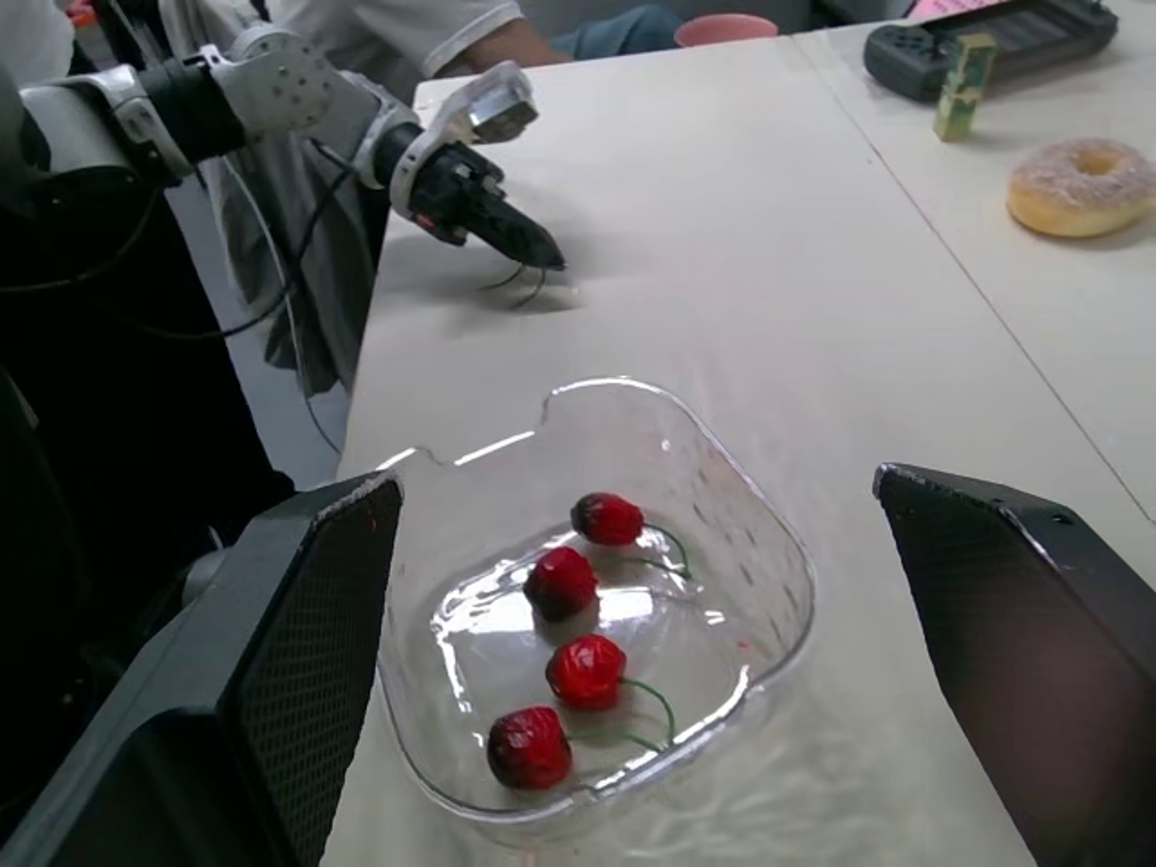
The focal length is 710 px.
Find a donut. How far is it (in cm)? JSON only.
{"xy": [1081, 188], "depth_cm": 43.0}
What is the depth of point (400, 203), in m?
0.466
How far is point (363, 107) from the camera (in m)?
0.462
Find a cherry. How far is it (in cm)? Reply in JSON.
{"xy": [528, 748], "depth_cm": 25.3}
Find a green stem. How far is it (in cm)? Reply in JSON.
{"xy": [575, 736], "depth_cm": 27.6}
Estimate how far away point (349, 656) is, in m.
0.078
